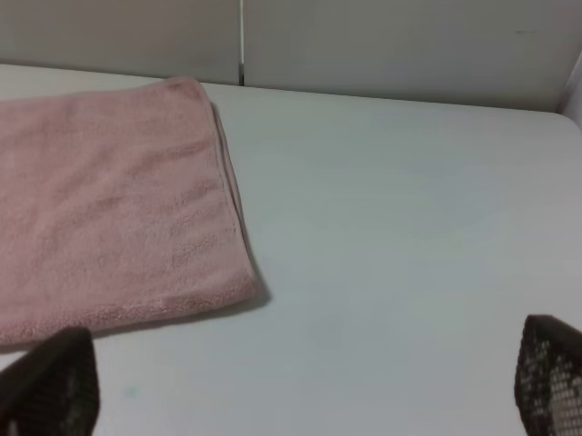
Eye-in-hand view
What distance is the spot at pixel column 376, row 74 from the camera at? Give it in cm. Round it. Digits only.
72
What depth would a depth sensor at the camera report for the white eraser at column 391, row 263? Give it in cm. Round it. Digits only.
Not in view.
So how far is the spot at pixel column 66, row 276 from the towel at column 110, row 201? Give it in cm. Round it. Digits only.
9
